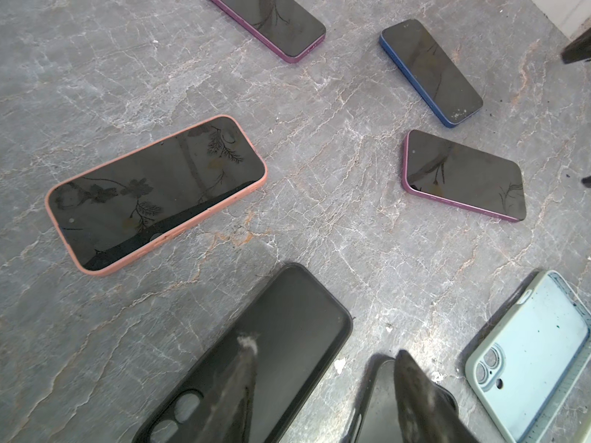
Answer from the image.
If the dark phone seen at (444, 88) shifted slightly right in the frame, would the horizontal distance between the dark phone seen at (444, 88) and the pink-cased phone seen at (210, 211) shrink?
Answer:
no
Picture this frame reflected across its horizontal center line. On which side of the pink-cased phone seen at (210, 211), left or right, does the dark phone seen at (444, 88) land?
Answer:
right
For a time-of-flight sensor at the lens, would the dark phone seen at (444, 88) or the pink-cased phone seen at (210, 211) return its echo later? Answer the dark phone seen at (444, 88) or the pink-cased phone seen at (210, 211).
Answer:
the dark phone
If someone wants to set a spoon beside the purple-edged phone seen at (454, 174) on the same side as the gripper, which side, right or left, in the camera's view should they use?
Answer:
left
